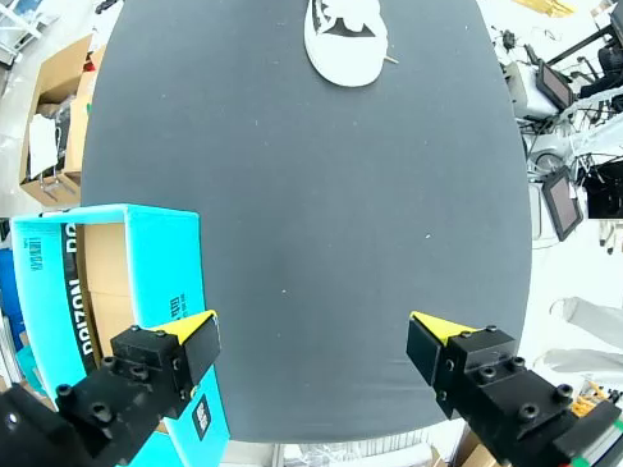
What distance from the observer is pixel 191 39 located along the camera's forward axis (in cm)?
29.5

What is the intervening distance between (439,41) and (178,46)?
0.396m

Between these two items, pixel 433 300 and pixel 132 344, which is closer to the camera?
pixel 132 344

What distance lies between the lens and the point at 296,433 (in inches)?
12.95

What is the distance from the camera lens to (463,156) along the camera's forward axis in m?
0.312

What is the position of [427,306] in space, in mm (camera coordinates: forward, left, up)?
(321, -151, -96)

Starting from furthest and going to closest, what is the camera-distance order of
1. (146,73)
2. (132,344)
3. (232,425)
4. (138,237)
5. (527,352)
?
(527,352)
(232,425)
(146,73)
(138,237)
(132,344)

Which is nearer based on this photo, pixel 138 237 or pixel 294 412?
pixel 138 237

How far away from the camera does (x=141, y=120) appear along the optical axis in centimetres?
30.1

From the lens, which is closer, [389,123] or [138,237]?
[138,237]

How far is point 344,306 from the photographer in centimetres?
31.9

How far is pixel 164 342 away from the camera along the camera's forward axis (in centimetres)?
7.6

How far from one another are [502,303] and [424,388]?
17.1cm

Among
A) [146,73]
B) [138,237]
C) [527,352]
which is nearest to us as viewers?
[138,237]

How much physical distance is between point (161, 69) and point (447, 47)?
0.430 meters

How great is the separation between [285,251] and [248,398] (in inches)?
8.75

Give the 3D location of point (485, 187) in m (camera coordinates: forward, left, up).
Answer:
(0.314, -0.240, 0.061)

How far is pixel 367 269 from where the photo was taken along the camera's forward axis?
1.041 ft

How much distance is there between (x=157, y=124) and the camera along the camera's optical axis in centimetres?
30.2

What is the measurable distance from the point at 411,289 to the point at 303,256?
141 millimetres

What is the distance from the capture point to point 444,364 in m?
0.078

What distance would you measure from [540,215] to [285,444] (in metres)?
1.106

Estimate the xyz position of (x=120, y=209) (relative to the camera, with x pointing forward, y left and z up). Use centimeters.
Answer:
(16.4, 14.2, 1.6)
